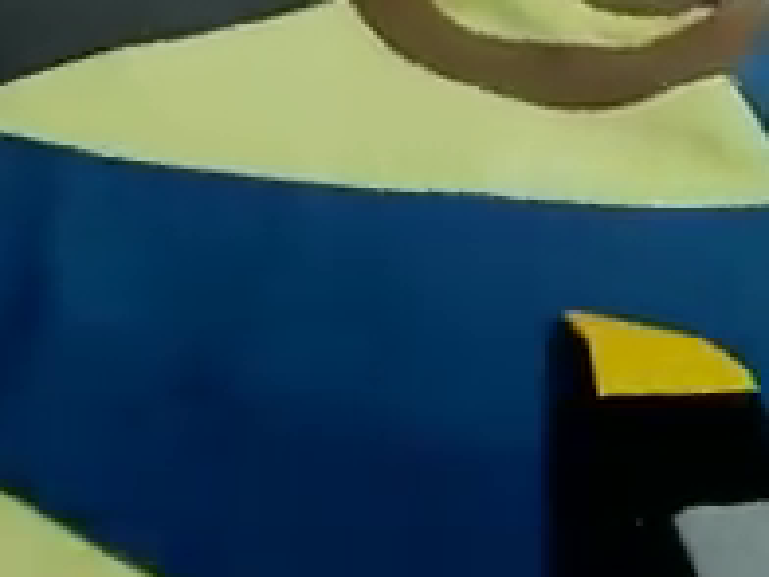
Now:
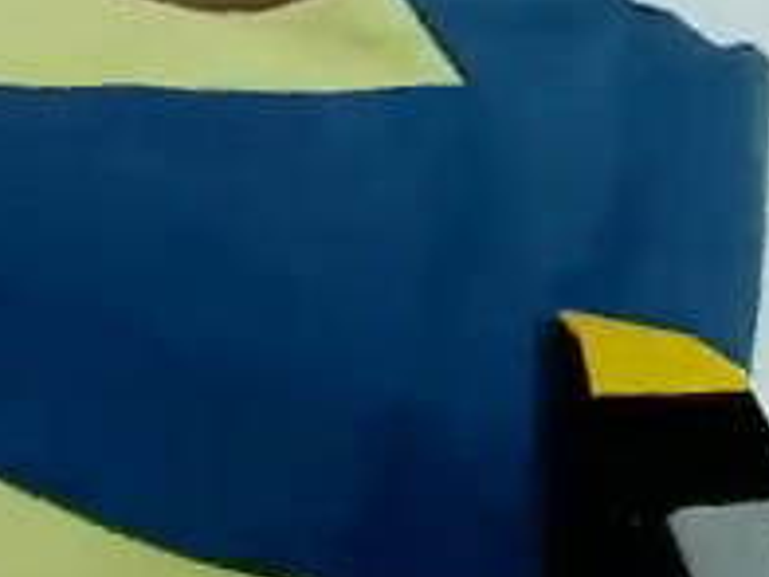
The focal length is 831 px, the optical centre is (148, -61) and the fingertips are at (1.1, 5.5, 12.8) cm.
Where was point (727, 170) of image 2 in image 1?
out of view
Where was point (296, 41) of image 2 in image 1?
[634, 146]
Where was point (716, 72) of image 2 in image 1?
out of view
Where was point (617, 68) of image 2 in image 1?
out of view
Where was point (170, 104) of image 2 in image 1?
[499, 215]
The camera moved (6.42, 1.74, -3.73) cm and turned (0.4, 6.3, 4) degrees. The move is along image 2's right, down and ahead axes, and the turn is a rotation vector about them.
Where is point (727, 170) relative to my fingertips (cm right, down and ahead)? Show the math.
Same point in image 1: out of view, so can't triangulate
Depth by eye: about 15.5 cm
Right of the camera: about 13.6 cm
Down from the camera: about 5.4 cm
From the fingertips = (right, down, depth) - fingertips = (13.6, 5.4, 15.5) - (1.1, 5.5, 12.8) = (12.5, -0.1, 2.7) cm
Between the fingers? no
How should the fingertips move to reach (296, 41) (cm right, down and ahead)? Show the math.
Same point in image 1: (634, 146)
Lens distortion: too large to triangulate
Depth by eye: about 22.6 cm
Right of the camera = (x - centre x) * depth / focal length = (296 - 148) * 22.6 / 831 = 4.0 cm
Down from the camera = (y - centre y) * depth / focal length = (41 - (-61)) * 22.6 / 831 = 2.8 cm
From the fingertips = (right, down, depth) - fingertips = (4.0, 2.8, 22.6) - (1.1, 5.5, 12.8) = (2.9, -2.7, 9.8) cm
Between the fingers? no
